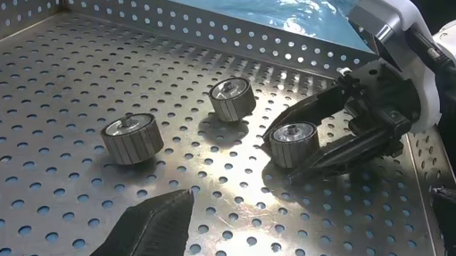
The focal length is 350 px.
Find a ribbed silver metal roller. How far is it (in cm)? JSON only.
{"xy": [132, 138], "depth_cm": 22.6}
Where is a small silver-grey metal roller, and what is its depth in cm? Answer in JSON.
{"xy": [294, 141], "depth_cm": 25.5}
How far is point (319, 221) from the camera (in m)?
0.238
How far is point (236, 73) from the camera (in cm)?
37.7
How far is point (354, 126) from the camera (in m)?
0.257
